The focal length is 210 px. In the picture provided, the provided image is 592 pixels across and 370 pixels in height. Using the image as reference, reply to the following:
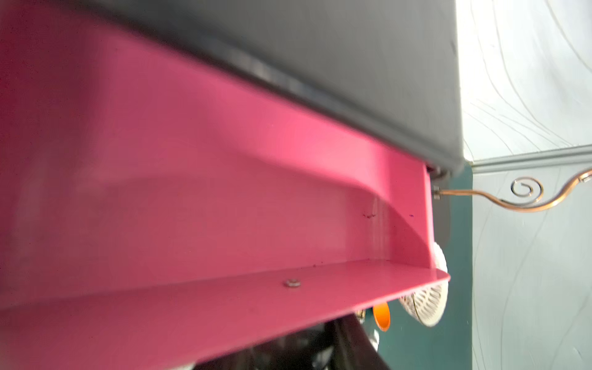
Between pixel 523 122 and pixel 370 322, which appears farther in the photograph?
pixel 523 122

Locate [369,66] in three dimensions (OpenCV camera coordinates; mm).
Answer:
(22, -31, 60)

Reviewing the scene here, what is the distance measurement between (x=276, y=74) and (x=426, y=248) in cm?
11.8

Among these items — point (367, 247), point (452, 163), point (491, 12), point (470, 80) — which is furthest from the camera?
point (470, 80)

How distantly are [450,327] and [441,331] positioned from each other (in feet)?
0.155

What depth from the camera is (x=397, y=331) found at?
343mm

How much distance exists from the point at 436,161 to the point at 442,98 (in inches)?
1.04

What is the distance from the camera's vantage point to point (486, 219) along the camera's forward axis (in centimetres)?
57.3

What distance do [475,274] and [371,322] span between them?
1.467 ft

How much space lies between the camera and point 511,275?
0.510m

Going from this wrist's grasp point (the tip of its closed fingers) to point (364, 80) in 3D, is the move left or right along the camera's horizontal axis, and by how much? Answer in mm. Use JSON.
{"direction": "right", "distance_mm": 20}

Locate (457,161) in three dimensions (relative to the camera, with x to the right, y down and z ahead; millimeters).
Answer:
(80, -8, 101)

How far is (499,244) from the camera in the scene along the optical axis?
0.540 meters

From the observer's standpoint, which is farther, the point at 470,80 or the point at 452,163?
the point at 470,80

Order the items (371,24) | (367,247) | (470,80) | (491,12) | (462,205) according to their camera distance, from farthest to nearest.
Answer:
(462,205)
(470,80)
(491,12)
(367,247)
(371,24)

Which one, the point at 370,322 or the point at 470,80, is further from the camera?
the point at 470,80

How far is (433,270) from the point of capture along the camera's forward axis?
0.366 feet

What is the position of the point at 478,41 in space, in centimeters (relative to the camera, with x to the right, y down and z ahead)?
(28.6, -20.1, 31.9)

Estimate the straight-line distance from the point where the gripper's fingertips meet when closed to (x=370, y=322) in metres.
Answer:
0.285

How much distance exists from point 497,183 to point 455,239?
0.782 ft

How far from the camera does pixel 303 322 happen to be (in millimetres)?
61

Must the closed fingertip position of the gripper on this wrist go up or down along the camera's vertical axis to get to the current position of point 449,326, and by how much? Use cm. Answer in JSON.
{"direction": "down", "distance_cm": 24.5}

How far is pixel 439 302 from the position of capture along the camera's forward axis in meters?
0.331

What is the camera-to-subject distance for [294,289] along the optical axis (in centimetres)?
8.3

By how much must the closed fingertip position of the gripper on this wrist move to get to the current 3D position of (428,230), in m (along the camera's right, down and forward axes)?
(0.074, -0.025, 0.018)

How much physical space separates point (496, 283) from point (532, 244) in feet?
0.397

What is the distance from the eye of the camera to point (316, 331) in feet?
0.222
